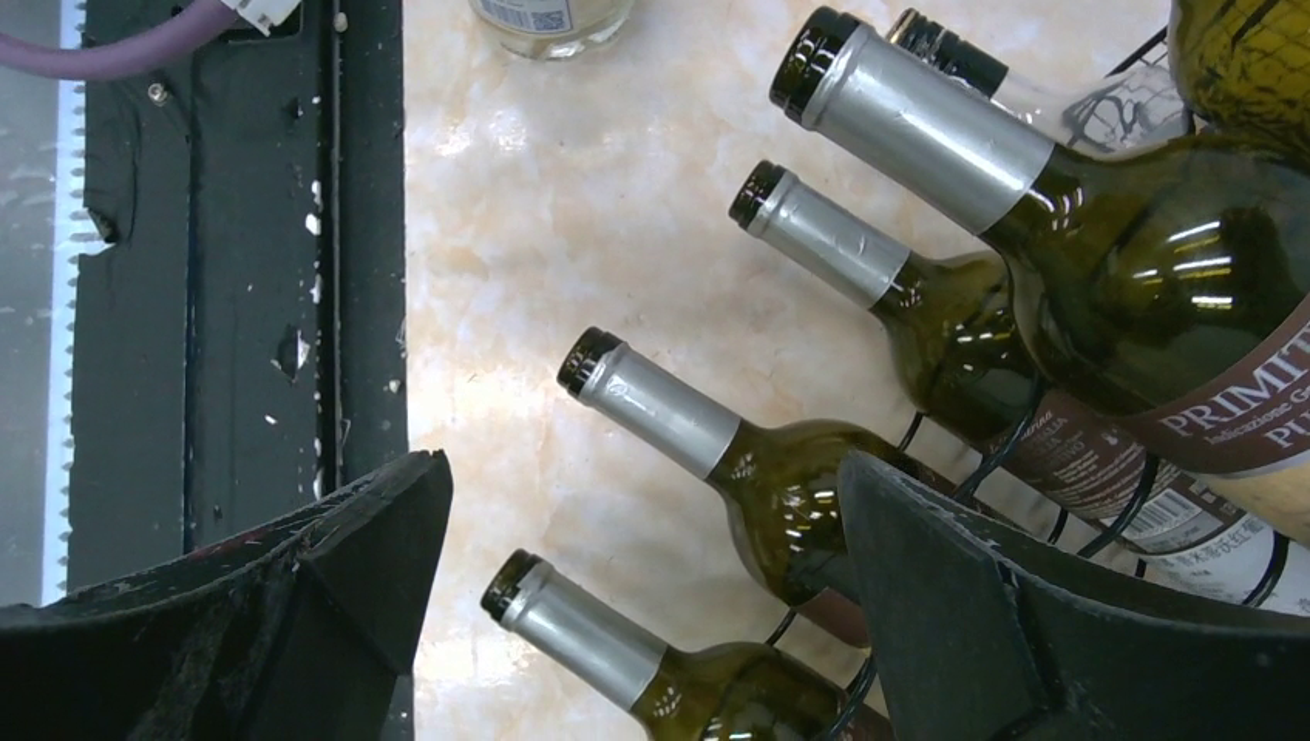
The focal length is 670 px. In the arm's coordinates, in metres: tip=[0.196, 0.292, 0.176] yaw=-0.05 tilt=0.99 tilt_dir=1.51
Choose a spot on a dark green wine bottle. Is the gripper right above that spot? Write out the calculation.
Dark green wine bottle: pixel (766, 466)
Spot straight below the gripper: (637, 461)
Error right in the picture ≈ 0.048 m
Error up in the picture ≈ -0.002 m
Picture right, in the arm's axes = (cos(yaw), sin(yaw)) = (cos(-0.05), sin(-0.05)) = (0.999, -0.050)
Picture up, in the arm's axes = (-sin(yaw), cos(yaw)) = (0.050, 0.999)
Move = error right · picture right + error up · picture up = 0.048 · (0.999, -0.050) + (-0.002) · (0.050, 0.999) = (0.048, -0.004) m
Target = tip + move = (0.196, 0.292) + (0.048, -0.004) = (0.244, 0.288) m
Distance to move = √(0.048² + (-0.004)²) = 0.048 m
Lined up (within 0.02 m)? 0.048 ≥ 0.02, so no
